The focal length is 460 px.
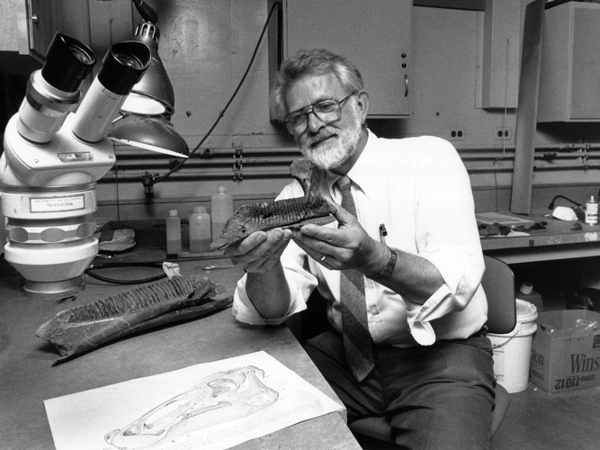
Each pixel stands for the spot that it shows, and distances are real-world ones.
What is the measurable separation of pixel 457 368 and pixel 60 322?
3.30 ft

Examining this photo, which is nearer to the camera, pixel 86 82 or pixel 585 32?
pixel 86 82

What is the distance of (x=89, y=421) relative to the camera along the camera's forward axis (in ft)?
2.49

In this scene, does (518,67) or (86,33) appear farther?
(518,67)

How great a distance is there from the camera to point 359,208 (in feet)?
4.74

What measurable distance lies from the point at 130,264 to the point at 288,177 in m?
1.17

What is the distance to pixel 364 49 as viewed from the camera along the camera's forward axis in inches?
97.2

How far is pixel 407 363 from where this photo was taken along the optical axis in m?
1.32

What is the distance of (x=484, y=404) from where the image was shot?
46.4 inches

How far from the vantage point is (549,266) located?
3168 millimetres

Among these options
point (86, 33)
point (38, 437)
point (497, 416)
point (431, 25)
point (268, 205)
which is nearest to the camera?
point (38, 437)

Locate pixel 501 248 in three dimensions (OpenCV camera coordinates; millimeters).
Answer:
(981, 116, 2278)

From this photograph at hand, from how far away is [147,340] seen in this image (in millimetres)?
1096

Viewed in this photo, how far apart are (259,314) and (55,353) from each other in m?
0.47

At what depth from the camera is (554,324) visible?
2583mm

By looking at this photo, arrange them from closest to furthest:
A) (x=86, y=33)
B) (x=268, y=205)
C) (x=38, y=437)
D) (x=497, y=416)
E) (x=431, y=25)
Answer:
1. (x=38, y=437)
2. (x=268, y=205)
3. (x=497, y=416)
4. (x=86, y=33)
5. (x=431, y=25)

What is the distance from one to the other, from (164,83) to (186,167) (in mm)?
1264

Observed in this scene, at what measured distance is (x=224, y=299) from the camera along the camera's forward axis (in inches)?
51.0

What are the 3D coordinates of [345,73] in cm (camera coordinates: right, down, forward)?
(15, -50, 152)

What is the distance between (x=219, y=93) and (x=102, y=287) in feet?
4.73

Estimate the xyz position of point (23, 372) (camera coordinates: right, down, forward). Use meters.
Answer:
(-0.57, 0.30, 0.94)

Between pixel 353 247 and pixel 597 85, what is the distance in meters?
2.72

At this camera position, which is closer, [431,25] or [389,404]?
[389,404]
